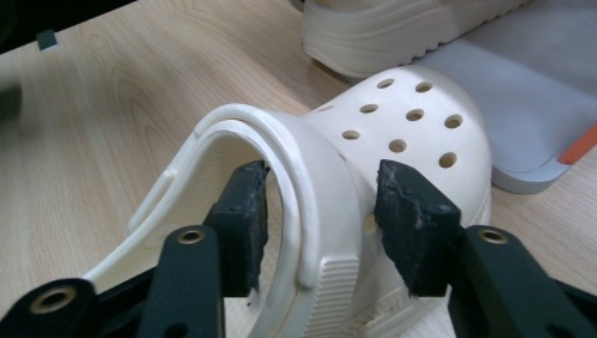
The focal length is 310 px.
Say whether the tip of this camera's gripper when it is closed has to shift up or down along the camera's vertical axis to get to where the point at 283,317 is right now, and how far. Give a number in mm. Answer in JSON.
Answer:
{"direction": "down", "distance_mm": 35}

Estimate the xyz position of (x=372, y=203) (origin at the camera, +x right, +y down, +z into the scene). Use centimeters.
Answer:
(2.4, 1.1, 9.8)

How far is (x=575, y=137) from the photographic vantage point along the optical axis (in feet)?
0.614

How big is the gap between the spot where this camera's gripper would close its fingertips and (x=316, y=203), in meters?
0.036

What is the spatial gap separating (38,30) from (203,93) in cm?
29.3

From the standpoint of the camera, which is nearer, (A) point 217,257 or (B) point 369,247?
(A) point 217,257

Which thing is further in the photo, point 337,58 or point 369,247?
point 337,58

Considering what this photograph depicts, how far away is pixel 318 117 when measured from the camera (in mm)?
144

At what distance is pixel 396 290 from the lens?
98 millimetres

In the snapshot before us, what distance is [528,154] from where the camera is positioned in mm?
184

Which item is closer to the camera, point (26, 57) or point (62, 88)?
point (62, 88)

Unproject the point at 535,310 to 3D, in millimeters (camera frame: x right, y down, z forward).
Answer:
(38, 22, 48)

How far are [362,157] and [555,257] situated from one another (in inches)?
5.14

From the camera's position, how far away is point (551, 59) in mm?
234

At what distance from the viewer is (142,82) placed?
30.0 cm

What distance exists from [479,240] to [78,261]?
22.2cm

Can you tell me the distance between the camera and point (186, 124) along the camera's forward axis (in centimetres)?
25.5

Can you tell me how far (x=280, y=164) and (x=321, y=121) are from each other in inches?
2.41

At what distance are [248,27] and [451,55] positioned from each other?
0.211m

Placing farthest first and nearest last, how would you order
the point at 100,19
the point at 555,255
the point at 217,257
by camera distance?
the point at 100,19, the point at 555,255, the point at 217,257

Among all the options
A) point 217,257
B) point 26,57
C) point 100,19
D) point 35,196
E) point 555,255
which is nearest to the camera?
point 217,257

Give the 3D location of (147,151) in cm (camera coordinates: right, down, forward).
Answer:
(-12.0, -1.4, 24.3)

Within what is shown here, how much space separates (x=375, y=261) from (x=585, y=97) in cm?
21.8

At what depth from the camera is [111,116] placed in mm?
275

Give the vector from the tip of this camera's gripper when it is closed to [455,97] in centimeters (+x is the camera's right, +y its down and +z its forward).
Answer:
(6.8, -4.1, 3.7)

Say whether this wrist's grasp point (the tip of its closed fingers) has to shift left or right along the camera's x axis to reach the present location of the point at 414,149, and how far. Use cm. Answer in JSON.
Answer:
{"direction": "right", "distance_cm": 3.9}

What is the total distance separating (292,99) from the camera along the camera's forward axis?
0.845 feet
